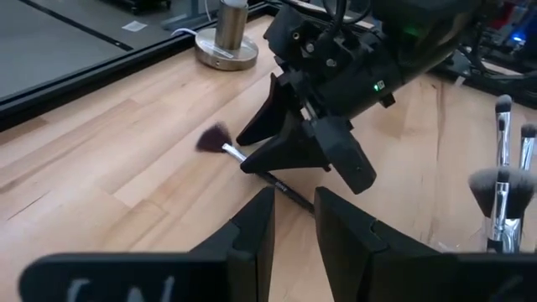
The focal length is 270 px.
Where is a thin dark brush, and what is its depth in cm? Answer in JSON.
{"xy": [215, 137], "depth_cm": 29.3}
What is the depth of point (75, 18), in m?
2.26
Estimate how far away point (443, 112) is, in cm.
41.6
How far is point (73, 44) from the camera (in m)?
1.96
